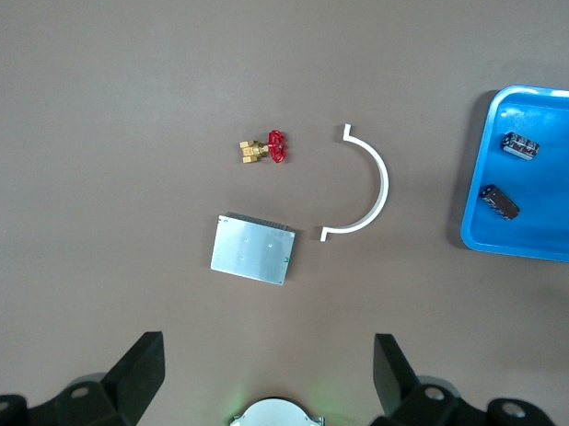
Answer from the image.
Input: Do you think point (27,285) or point (93,392) is closer to the camera?
Output: Point (93,392).
Input: What depth does the camera see point (30,256) at?
Output: 67.6 centimetres.
Input: What's the camera's distance to point (412,155)?
Output: 58.8 centimetres.
Input: Measure point (315,109) to point (340,329), straight line.
Output: 40.2 centimetres.
Input: Give me the depth of point (340,329).
Output: 66.6 centimetres.
Input: At what distance from the camera does point (447,308) appear?
Output: 64.2 centimetres.
Input: Find the depth of point (315,109).
Output: 58.3 centimetres.
